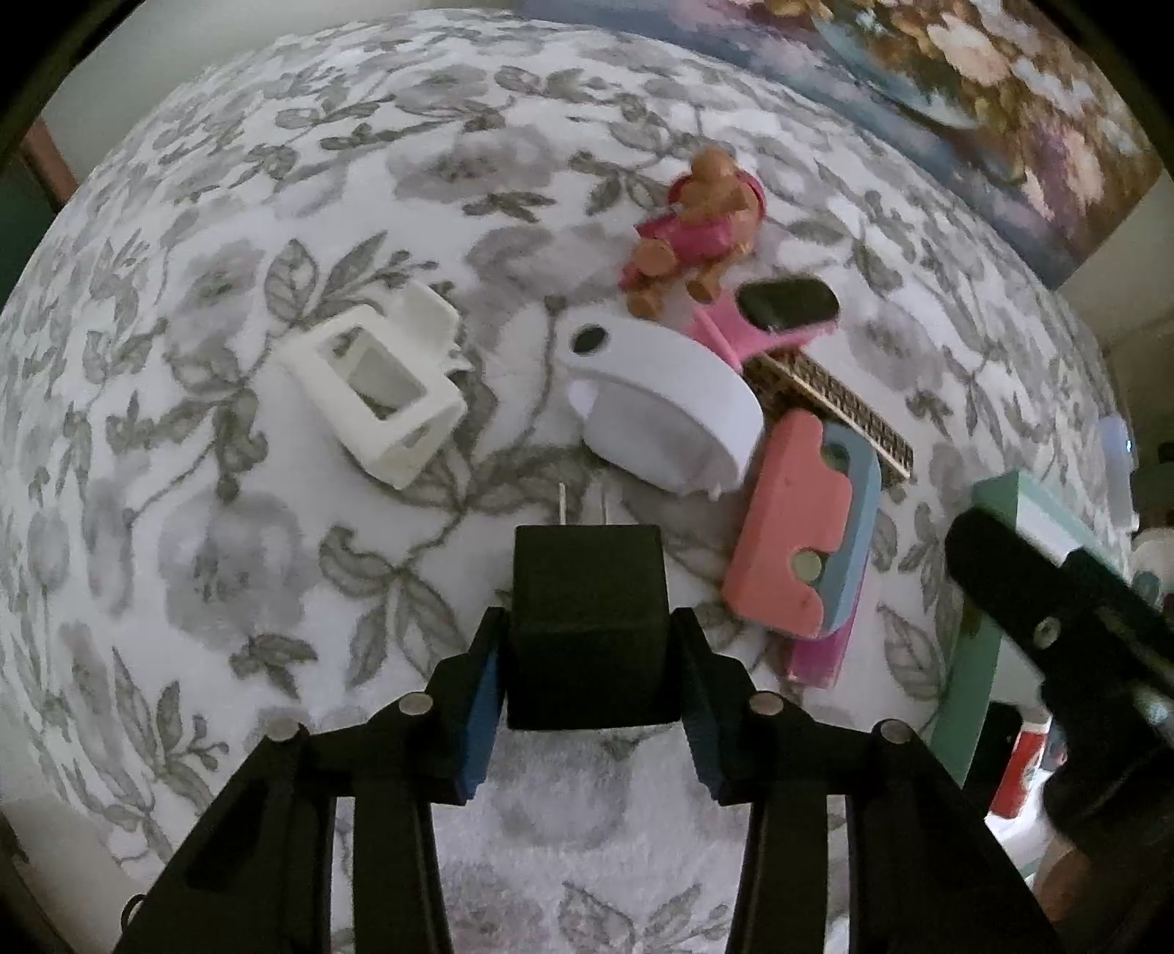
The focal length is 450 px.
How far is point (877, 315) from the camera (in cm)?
17.4
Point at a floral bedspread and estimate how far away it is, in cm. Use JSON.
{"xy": [205, 577], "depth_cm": 11.9}
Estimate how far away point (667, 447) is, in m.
0.134
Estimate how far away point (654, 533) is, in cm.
11.2
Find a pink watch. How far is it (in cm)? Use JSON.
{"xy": [752, 319], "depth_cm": 10.4}
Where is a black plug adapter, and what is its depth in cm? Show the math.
Pixel: (588, 650)
Edge pixels: (511, 629), (669, 623)
Apparent size = √((669 - 511)² + (629 - 623)²) = 158 px
Physical size ≈ 3.7 cm
Depth = focal length · physical size / apparent size = 450 · 3.7 / 158 = 10.5 cm
